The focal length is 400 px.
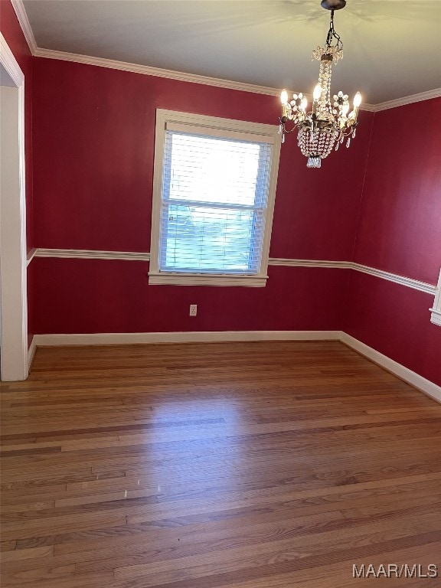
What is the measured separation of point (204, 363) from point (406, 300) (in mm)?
1945

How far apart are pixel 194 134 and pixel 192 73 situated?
486mm

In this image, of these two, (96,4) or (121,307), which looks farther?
(121,307)

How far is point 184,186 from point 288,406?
2157mm

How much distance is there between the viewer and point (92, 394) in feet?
9.74

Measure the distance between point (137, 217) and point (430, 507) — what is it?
307 centimetres

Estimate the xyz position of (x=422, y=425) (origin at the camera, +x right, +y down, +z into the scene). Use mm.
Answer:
(1466, 954, 2941)

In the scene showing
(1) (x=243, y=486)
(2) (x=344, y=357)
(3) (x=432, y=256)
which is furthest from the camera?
(2) (x=344, y=357)

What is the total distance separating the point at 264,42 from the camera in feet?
8.79

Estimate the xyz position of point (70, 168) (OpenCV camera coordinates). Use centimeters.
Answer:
(-129, -108, 349)

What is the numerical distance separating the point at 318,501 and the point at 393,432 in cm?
100

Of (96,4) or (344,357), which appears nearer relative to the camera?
(96,4)

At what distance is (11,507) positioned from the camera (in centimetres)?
187

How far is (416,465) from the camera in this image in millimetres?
2453

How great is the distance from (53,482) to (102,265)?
212cm

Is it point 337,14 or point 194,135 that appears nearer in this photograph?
point 337,14

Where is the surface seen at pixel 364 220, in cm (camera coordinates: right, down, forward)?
(152, -78, 429)

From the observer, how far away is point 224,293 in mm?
4160

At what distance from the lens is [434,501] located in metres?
2.15

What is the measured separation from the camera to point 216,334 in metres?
4.23

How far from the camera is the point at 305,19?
232 centimetres

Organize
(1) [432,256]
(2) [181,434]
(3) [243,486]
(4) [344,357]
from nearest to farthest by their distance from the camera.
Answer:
(3) [243,486]
(2) [181,434]
(1) [432,256]
(4) [344,357]

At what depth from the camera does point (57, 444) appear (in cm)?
236
